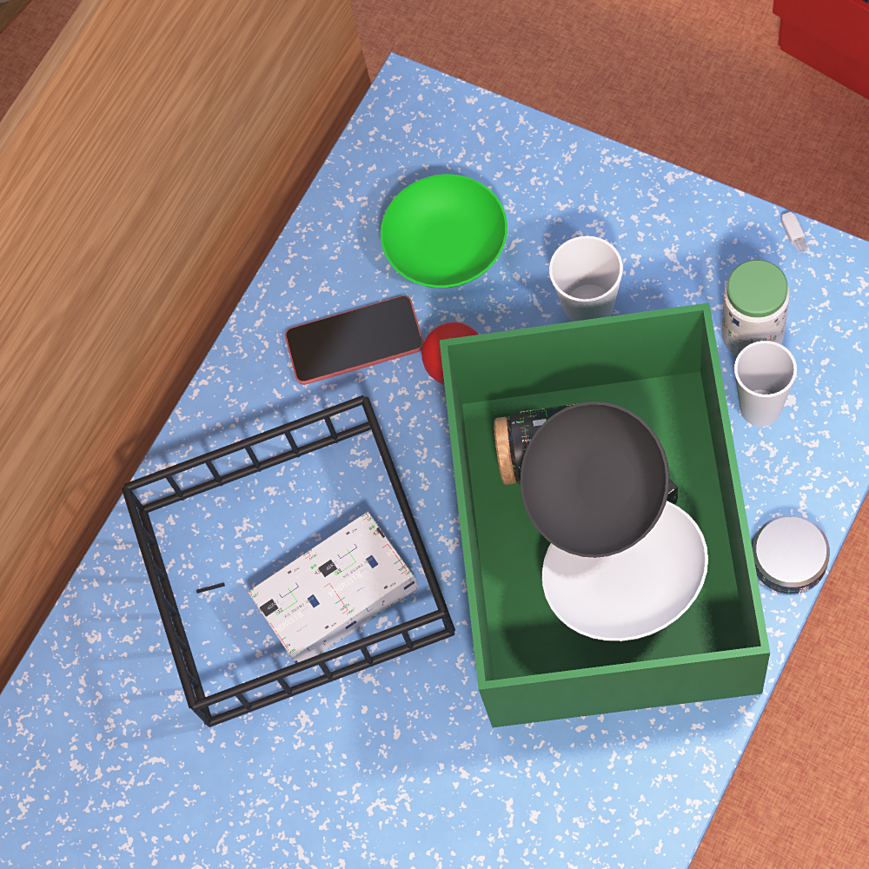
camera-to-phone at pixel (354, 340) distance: 2.29 meters
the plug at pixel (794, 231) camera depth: 2.27 meters
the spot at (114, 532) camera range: 2.24 meters
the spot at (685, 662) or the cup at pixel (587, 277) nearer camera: the spot at (685, 662)
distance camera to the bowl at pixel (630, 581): 2.07 meters
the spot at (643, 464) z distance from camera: 2.04 meters
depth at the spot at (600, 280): 2.27 meters
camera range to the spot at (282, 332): 2.31 meters
